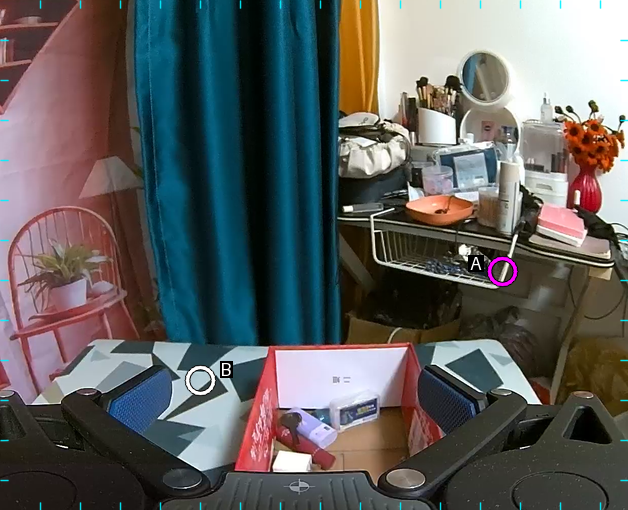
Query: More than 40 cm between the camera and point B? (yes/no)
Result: yes
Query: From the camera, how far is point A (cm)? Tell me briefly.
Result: It's roughly 75.3 cm from the lens.
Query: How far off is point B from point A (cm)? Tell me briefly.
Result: 67.3 cm or so.
